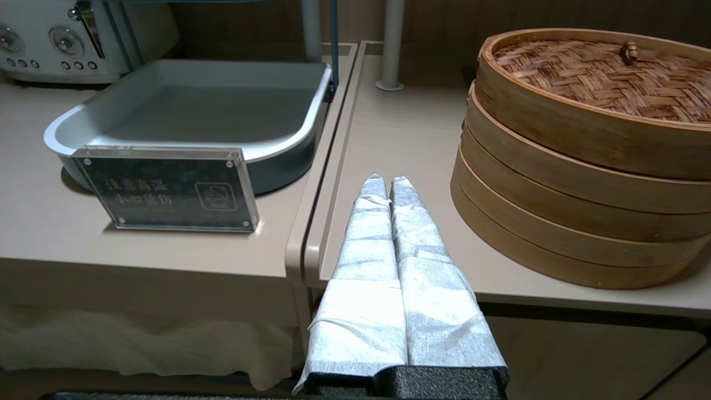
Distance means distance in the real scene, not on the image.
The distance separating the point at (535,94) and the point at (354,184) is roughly 0.223 meters.
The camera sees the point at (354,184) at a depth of 0.442 meters.
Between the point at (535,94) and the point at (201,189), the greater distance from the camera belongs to the point at (201,189).
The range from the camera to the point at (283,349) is 0.435 meters.
